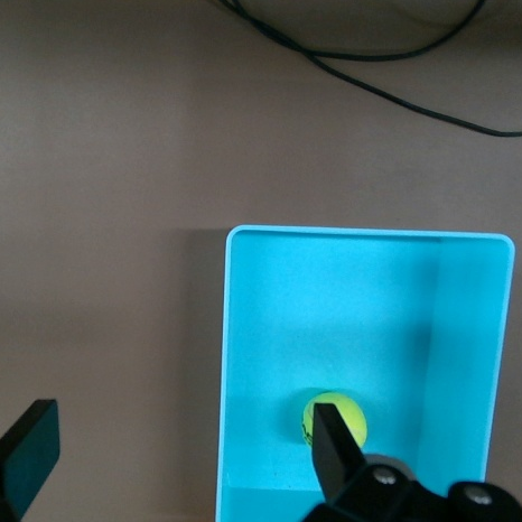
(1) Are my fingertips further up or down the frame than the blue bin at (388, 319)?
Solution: down
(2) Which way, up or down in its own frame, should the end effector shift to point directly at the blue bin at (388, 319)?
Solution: down
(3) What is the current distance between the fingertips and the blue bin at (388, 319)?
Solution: ~14 inches
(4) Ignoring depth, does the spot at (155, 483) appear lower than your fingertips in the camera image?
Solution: yes
